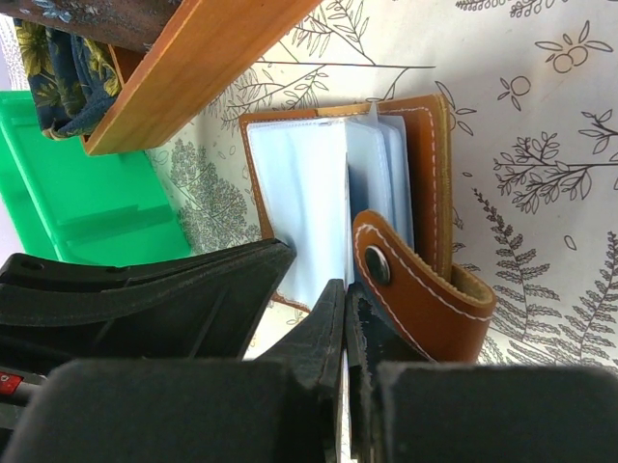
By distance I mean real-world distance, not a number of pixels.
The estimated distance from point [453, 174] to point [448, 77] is 0.032 m.
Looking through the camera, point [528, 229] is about 0.128 m away.
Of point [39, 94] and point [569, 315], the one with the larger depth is point [39, 94].
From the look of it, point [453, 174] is 0.144 m from the camera.
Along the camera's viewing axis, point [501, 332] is 0.145 m out.
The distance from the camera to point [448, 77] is 0.136 m.
